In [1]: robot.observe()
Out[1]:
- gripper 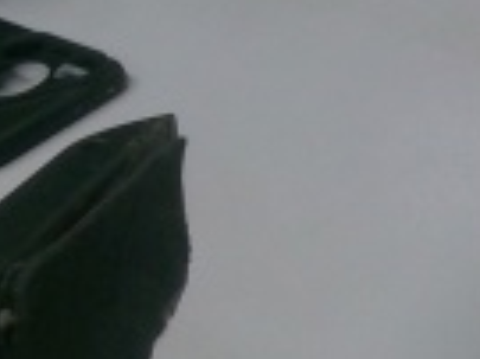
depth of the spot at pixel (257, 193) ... 0.282 m
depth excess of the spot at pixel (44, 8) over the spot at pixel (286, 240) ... 0.170 m
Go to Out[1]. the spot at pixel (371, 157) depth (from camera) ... 0.286 m
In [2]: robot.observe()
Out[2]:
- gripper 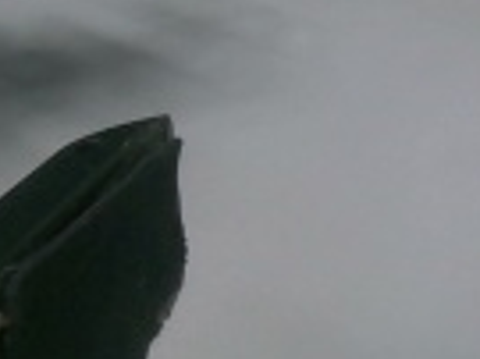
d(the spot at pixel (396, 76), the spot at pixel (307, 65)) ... 0.043 m
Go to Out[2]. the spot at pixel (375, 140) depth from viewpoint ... 0.297 m
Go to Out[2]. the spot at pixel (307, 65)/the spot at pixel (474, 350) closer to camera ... the spot at pixel (474, 350)
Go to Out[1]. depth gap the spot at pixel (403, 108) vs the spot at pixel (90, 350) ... 0.225 m
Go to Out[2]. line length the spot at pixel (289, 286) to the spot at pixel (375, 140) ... 0.073 m
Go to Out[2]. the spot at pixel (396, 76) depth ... 0.324 m
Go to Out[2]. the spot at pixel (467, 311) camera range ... 0.230 m
